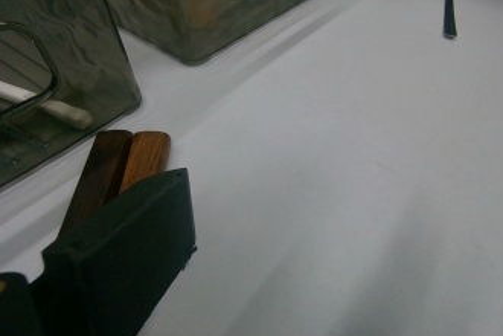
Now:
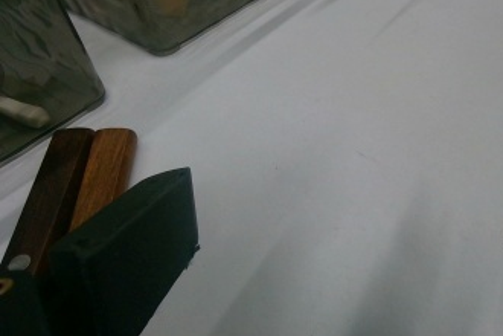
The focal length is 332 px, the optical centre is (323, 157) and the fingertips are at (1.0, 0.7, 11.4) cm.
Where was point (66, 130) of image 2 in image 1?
[107, 132]
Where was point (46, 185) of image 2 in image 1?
[90, 181]
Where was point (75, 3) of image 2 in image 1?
[116, 16]
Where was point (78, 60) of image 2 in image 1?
[121, 68]
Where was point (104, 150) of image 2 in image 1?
[142, 151]
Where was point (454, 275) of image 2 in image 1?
[465, 279]
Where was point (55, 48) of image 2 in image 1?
[101, 57]
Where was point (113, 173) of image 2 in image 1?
[150, 172]
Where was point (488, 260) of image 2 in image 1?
[496, 265]
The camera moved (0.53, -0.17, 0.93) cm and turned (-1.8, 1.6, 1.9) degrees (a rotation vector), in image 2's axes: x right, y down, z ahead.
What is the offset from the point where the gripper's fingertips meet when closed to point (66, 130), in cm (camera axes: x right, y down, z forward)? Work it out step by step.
Same point in image 1: (107, 132)
Lens distortion: small
With the camera's turn undone = (107, 132) rotated by (1.8, -1.6, -1.9) degrees = (92, 128)
Shift in x = 92 − 66 = 26 px
Pixels from centre = 92 − 323 = -231 px
Depth = (focal length × move right − pixels from centre × move ahead) ÷ shift = (332 × 0.53 − (-231) × 0.93) ÷ 26 = (175.96 − (-214.83)) ÷ 26 = 390.79 ÷ 26 = 15.0 cm
Right of the camera ≈ -11.8 cm
Down from the camera ≈ -1.2 cm
Offset = (right, down, depth) − fingertips = (-11.8, -1.2, 15.0) − (1.0, 0.7, 11.4) = (-12.8, -1.9, 3.6) cm
Between the fingers? no
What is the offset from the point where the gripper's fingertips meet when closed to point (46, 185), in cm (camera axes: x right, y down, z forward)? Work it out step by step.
Same point in image 1: (90, 181)
Lens distortion: small
With the camera's turn undone = (90, 181) rotated by (1.8, -1.6, -1.9) degrees = (77, 179)
Shift in x = 77 − 46 = 31 px
Pixels from centre = 77 − 323 = -246 px
Depth = (focal length × move right − pixels from centre × move ahead) ÷ shift = (332 × 0.53 − (-246) × 0.93) ÷ 31 = (175.96 − (-228.78)) ÷ 31 = 404.74 ÷ 31 = 13.1 cm
Right of the camera ≈ -11.1 cm
Down from the camera ≈ 1.1 cm
Offset = (right, down, depth) − fingertips = (-11.1, 1.1, 13.1) − (1.0, 0.7, 11.4) = (-12.1, 0.4, 1.7) cm
Between the fingers? no
